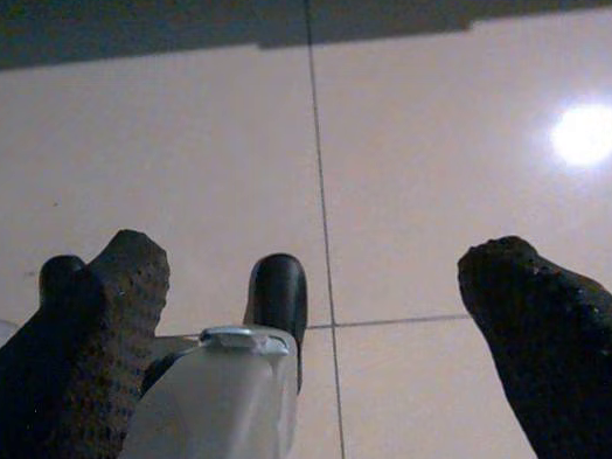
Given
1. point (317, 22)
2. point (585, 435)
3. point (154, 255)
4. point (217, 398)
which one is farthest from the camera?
point (317, 22)

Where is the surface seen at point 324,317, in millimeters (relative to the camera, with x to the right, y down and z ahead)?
(22, 113, 612)

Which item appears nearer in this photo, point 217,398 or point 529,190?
point 217,398

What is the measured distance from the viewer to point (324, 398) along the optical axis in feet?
2.015

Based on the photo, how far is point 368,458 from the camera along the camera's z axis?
2.020 ft

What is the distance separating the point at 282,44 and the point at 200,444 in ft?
1.772

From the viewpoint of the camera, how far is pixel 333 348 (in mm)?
613

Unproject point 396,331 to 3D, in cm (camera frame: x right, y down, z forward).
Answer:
(11.6, 13.1, 61.3)

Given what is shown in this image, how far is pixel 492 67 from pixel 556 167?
154 millimetres

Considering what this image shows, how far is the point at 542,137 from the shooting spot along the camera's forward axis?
0.609 m

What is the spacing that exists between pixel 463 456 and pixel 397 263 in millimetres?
262

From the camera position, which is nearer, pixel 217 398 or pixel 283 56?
pixel 217 398

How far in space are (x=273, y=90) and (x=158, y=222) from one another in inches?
9.16

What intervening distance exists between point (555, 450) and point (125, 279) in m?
0.074

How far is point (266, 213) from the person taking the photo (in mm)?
613

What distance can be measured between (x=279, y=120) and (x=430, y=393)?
0.404 meters

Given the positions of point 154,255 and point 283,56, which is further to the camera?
point 283,56

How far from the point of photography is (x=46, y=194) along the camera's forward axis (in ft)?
2.010

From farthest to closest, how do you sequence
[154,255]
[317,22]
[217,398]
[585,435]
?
[317,22] > [217,398] > [154,255] > [585,435]

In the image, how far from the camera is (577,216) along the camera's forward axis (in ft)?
2.006

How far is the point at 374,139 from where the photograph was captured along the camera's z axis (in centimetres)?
60.9

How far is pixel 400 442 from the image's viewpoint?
0.615 metres

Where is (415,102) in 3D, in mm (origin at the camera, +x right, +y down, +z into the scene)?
(141, -166, 607)
